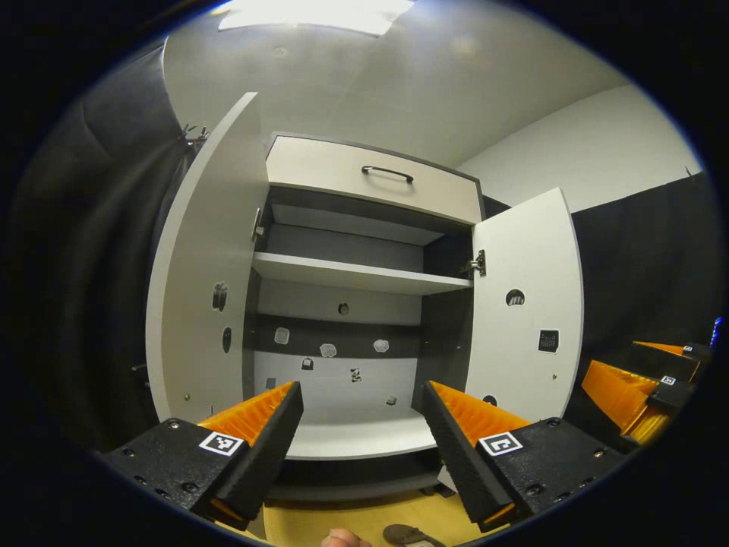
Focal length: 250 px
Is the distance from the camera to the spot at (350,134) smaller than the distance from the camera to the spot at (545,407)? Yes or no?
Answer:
No.
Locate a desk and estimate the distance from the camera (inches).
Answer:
Not in this picture.
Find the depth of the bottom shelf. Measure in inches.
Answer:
18.9
